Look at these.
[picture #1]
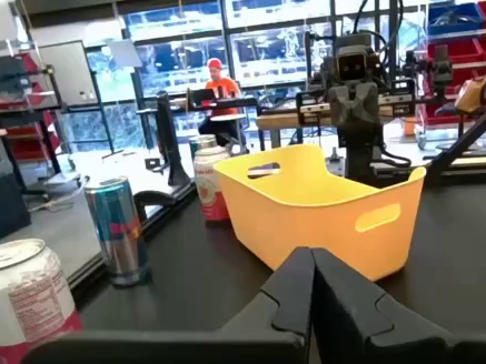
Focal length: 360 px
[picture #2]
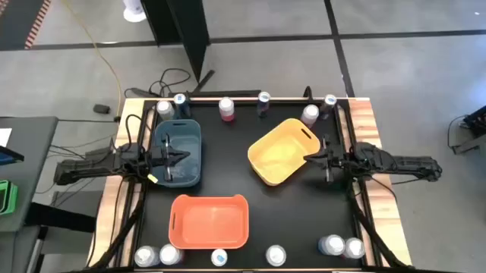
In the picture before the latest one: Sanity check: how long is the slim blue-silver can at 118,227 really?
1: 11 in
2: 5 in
2: 5 in
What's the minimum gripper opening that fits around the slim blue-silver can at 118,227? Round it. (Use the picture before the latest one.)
2 in
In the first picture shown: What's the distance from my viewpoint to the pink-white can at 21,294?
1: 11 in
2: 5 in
1: 11 in
